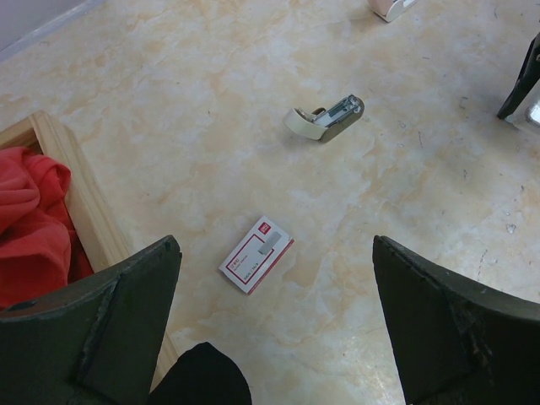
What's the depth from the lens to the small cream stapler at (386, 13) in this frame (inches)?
~15in

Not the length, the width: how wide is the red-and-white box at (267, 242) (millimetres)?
~40mm

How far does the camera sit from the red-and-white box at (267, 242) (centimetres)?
~32cm

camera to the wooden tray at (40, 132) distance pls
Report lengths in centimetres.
~34cm

